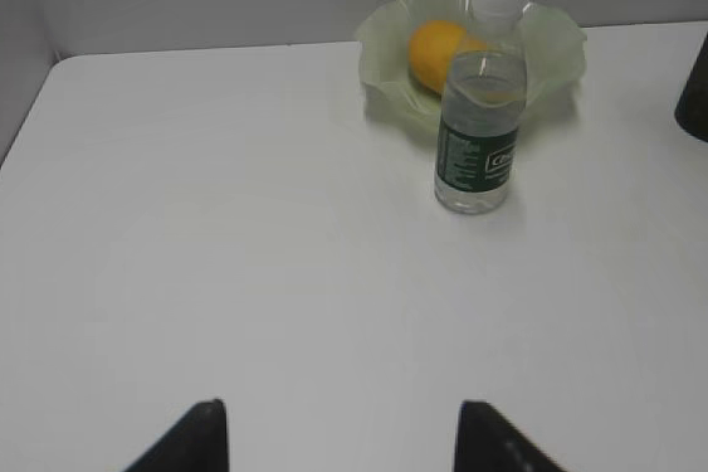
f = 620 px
Prompt: Describe the move, relative to the hand, that would put the fingertips at the bottle at pixel 486,82. Report lengths in inches.
Response: The move is 4.1 inches right, 1.9 inches up and 13.5 inches forward.

